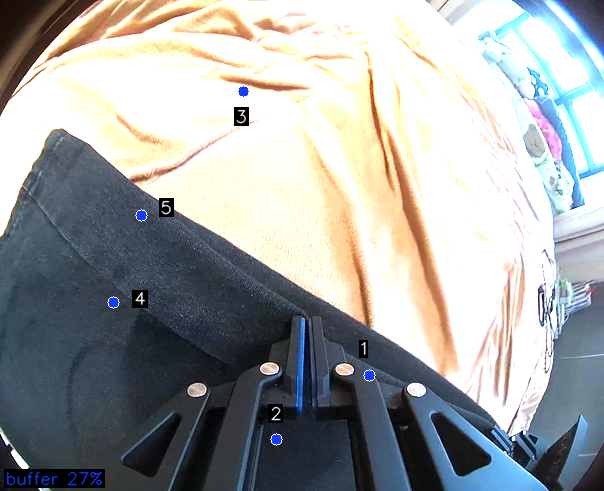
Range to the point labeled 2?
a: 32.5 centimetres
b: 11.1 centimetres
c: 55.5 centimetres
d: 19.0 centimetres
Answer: b: 11.1 centimetres
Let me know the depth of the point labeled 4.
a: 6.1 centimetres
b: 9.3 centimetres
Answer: b: 9.3 centimetres
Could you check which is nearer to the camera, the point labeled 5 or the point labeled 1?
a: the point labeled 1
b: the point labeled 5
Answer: a: the point labeled 1
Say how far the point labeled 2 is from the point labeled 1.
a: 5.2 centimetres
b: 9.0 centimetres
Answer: b: 9.0 centimetres
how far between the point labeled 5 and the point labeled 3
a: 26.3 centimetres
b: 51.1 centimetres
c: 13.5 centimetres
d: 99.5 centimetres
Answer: c: 13.5 centimetres
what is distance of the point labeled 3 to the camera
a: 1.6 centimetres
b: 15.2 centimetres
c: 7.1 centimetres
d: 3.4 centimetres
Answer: b: 15.2 centimetres
